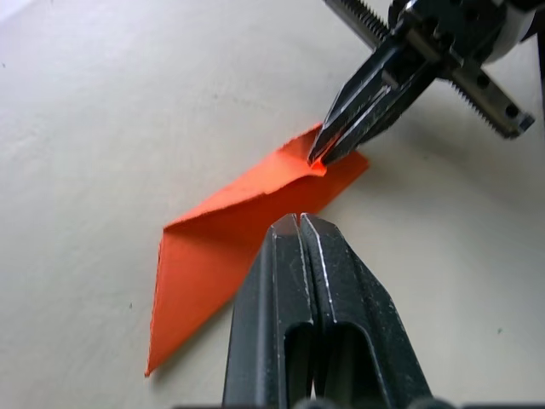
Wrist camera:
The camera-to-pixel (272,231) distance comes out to 79mm.
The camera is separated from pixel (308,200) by 168mm.
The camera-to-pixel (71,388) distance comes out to 118mm.
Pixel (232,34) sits 225mm from the camera.
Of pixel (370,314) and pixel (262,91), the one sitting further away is pixel (262,91).
